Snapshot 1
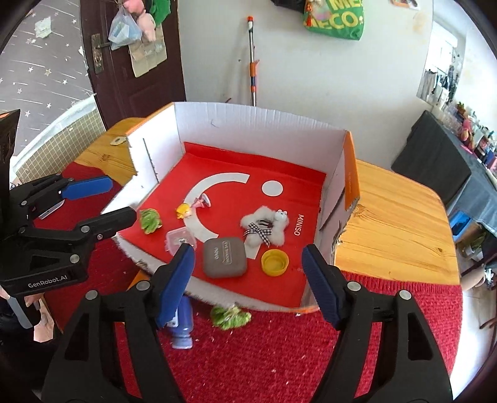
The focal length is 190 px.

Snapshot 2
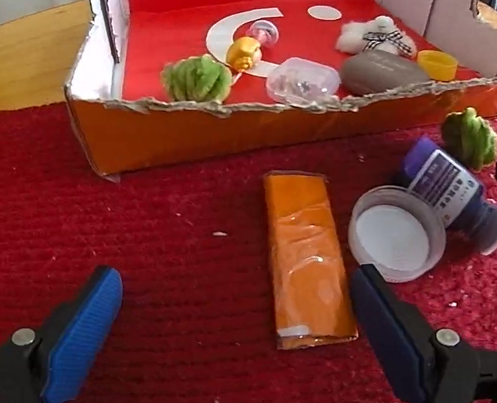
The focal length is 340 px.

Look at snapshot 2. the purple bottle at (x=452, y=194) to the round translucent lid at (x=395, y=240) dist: 1.2 inches.
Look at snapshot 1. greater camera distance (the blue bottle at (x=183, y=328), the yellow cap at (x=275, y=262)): The yellow cap.
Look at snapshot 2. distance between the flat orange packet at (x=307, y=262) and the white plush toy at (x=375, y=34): 7.5 inches.
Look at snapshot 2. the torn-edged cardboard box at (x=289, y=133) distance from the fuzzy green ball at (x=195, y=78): 2.0 inches.
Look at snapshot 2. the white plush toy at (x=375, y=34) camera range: 8.5 inches.
